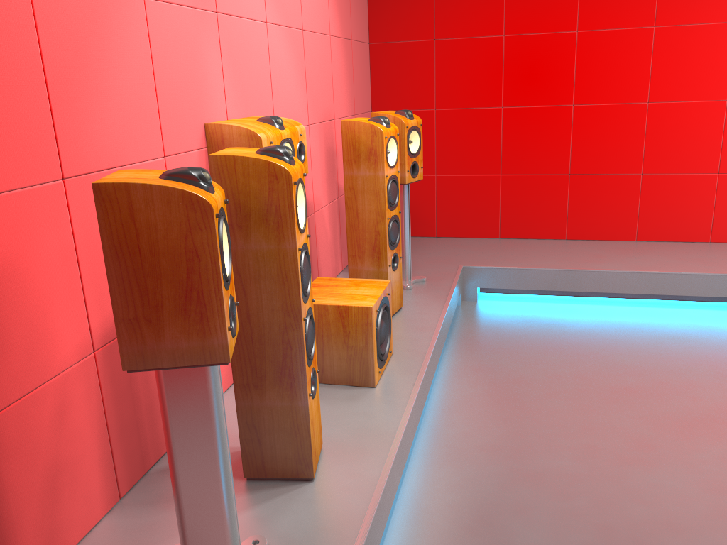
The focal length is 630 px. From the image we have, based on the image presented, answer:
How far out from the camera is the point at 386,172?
3141 millimetres

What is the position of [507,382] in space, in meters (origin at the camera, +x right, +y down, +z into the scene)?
(0.72, 0.55, 3.15)

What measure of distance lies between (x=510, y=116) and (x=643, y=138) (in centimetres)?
95

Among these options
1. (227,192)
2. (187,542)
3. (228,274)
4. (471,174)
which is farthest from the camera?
(471,174)

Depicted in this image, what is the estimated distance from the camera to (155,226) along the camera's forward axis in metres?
1.27

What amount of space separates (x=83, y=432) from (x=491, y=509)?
1.38 meters

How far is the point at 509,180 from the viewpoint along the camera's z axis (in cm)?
480

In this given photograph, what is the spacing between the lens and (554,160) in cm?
468

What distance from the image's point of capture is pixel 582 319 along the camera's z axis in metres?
3.92

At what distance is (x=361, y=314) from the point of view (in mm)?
2529

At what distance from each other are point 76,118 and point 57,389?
0.73 meters

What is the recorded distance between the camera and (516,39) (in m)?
4.51

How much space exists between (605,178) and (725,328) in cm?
142

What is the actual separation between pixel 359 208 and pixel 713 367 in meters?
1.98

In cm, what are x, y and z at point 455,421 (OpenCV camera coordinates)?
(41, 67, 282)

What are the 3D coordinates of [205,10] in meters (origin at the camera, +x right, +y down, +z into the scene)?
(-0.60, -0.99, 2.37)

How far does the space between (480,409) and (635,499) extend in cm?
80

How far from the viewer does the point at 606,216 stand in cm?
471

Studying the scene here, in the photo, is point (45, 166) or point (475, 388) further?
point (475, 388)

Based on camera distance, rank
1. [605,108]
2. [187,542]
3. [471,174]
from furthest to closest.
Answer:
[471,174] > [605,108] > [187,542]

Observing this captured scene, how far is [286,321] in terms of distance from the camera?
1858 mm

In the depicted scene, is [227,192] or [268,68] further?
[268,68]

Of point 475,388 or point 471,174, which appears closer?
point 475,388
